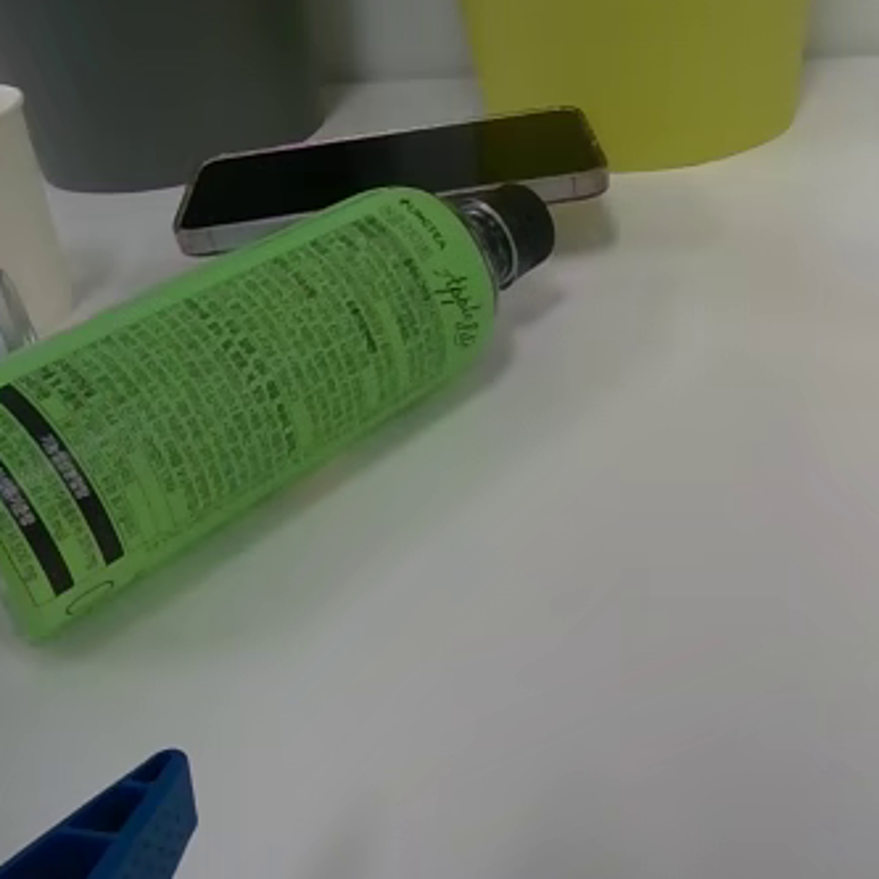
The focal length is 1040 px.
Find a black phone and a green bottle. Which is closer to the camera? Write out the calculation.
Black phone: pixel (553, 154), depth ≈ 39.8 cm
Green bottle: pixel (56, 481), depth ≈ 23.2 cm
Comparison: 23.2 < 39.8
Closer to the camera: green bottle
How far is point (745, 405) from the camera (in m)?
0.315
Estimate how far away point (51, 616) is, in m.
0.238
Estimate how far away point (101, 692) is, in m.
0.242
